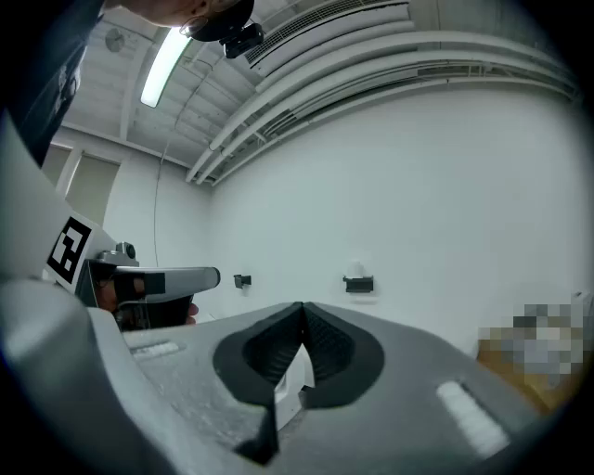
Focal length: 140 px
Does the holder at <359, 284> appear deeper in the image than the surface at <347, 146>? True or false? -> false
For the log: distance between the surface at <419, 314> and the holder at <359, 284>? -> 41.5 cm or so.
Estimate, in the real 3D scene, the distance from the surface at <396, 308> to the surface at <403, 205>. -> Straight line: 63.1 cm.
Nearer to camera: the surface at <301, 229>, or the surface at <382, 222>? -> The surface at <382, 222> sits closer.
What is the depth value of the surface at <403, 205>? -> That's 74.5 cm.
